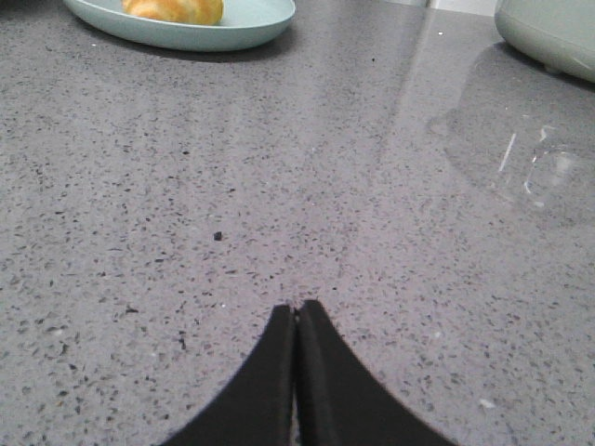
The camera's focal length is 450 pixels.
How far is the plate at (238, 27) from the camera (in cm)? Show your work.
Physical span ≈ 15.0 cm
Opposite edges: (92, 26), (287, 26)
Apparent span = 287 - 92 = 195 px
Depth = focal length × physical span / apparent span = 450 × 15.0 / 195 = 34.6 cm
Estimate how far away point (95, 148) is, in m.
0.233
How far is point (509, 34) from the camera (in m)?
0.503
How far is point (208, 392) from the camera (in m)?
0.141
